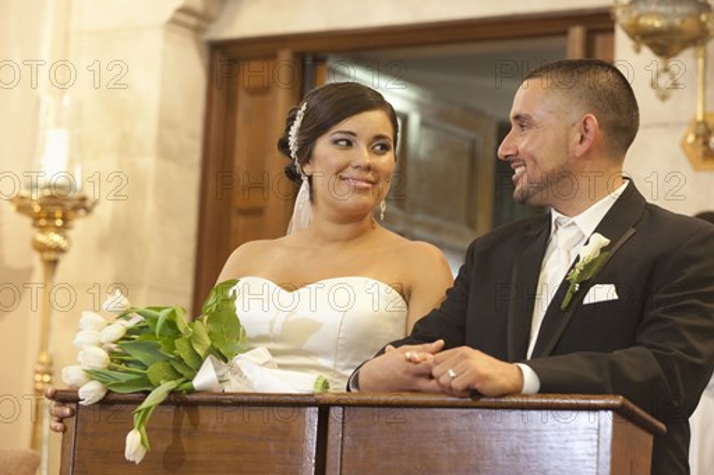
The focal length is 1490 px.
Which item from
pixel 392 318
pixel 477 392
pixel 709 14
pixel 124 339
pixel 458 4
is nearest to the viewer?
pixel 477 392

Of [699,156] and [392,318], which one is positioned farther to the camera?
[699,156]

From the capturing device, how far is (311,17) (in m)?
8.11

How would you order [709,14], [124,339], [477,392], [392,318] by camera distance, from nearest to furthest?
1. [477,392]
2. [124,339]
3. [392,318]
4. [709,14]

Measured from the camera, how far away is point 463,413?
9.50 feet

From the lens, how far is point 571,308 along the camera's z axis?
133 inches

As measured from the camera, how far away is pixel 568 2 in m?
7.42

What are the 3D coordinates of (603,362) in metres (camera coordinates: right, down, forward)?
(0.51, 0.26, 3.08)

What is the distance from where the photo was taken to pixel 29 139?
808 centimetres

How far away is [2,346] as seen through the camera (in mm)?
7977

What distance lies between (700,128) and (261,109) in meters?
2.76

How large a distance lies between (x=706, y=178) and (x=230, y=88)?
9.71ft

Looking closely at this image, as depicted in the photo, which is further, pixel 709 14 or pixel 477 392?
pixel 709 14

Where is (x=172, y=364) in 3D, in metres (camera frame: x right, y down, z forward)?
(-0.41, 0.28, 3.31)

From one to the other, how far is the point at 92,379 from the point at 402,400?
80 centimetres

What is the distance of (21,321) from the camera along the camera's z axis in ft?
26.5

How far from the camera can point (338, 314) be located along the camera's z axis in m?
4.67

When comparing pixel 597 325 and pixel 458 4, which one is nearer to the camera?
pixel 597 325

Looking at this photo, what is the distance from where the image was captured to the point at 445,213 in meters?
10.1

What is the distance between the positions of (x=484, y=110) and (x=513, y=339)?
7.29 m

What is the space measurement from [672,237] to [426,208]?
21.8ft

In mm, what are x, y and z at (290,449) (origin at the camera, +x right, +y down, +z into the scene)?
(-136, 434, 3052)

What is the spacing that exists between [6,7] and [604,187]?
207 inches
